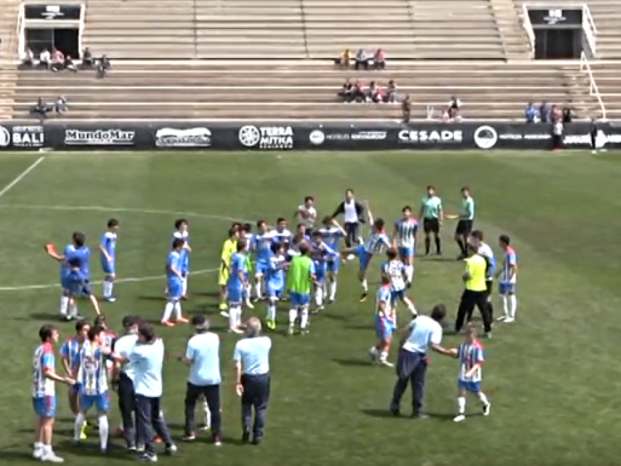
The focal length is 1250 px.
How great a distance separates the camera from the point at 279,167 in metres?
53.2

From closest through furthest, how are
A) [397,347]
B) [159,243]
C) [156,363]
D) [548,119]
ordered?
[156,363] → [397,347] → [159,243] → [548,119]

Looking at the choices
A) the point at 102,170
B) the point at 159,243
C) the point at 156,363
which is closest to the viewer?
the point at 156,363

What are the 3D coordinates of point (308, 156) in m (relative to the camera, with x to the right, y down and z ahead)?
(-0.08, -3.57, 58.36)

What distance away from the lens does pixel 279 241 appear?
1033 inches

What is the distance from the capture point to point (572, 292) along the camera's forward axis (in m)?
27.9

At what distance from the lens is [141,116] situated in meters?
68.1

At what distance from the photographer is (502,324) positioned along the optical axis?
25.1 meters

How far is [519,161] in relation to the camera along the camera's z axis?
56363 mm

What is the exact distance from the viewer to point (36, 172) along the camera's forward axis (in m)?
50.7

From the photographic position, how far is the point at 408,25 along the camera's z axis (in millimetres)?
79982

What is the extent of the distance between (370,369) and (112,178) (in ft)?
94.4

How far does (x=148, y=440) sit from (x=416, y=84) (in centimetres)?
5812

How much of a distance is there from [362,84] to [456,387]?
52.7 meters

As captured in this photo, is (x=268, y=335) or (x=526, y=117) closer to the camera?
(x=268, y=335)

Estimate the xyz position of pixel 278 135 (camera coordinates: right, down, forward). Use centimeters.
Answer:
(-157, -477, 6132)

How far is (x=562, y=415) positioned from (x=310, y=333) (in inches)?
256

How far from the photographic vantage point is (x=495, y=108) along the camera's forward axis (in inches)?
2784

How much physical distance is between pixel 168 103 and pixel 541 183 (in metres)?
27.9

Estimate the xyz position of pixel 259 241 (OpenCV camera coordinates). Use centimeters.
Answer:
(-108, 19, 2654)

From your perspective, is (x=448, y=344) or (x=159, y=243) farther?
(x=159, y=243)

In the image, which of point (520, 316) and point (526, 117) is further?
point (526, 117)

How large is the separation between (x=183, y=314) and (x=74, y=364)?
339 inches
